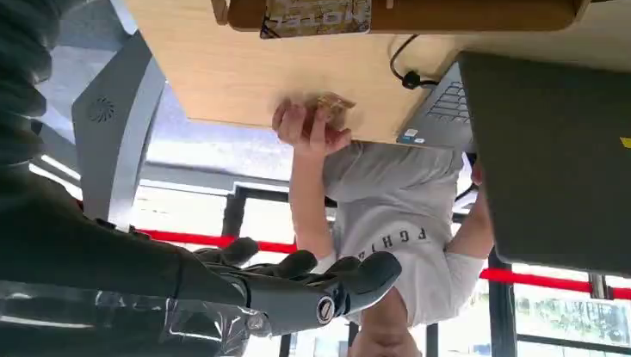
Identify whichever of the spot at (86, 165) and the spot at (214, 143) lies farther from the camera.
1. the spot at (86, 165)
2. the spot at (214, 143)
Answer:
2.
Identify whichever of the spot at (576, 11) and the spot at (399, 89) lies farther from the camera.
1. the spot at (576, 11)
2. the spot at (399, 89)
Answer:
2.
Identify whichever of the spot at (95, 183) and the spot at (590, 261) lies farther from the camera.
1. the spot at (95, 183)
2. the spot at (590, 261)
Answer:
1.
In this picture, how far from the camera is the spot at (511, 315)?
1. 1554 cm
2. 328 cm
3. 925 cm
4. 551 cm
Answer:
2.
